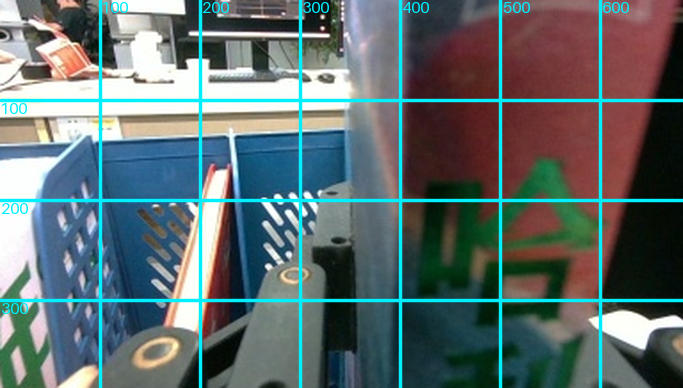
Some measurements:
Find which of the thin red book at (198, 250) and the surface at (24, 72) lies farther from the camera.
the surface at (24, 72)

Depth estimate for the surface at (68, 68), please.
142 cm from the camera.

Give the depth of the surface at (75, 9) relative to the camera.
Its depth is about 407 cm.

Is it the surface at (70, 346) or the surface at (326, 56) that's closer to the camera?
The surface at (70, 346).

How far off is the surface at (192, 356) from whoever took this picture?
I'd estimate 6 cm.

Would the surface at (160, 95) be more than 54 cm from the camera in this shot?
Yes

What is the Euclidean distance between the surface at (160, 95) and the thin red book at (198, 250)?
approx 127 cm

